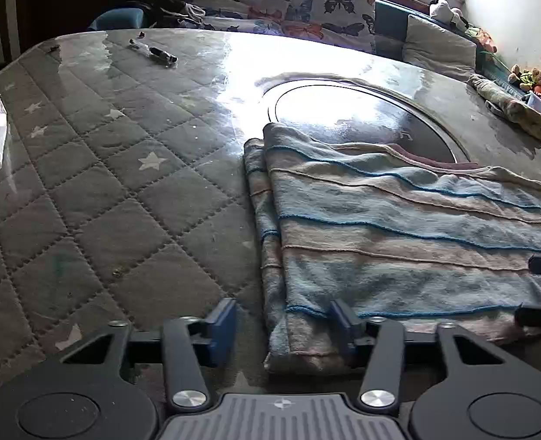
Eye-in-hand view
1. Which has the lower depth value, pixel (144, 184) or pixel (166, 105)?
pixel (144, 184)
2. How far back from the lens is pixel (242, 13)? No need to be exact.
~1566 mm
3. What's the 3D distance pixel (53, 352) to the table at (108, 192)? No need to be exact.
~126 mm
4. Depth of the table at (108, 192) from the viewer? No need to be exact.
~221 mm
5. Please report the distance between the lens and pixel (53, 352). No need to be exact.
~134 mm
6. What's the distance to the striped garment at (403, 227) from the camera position? No need to be exact.
~224 mm
7. depth from camera for pixel (360, 256)
No need to be exact.
~193 mm
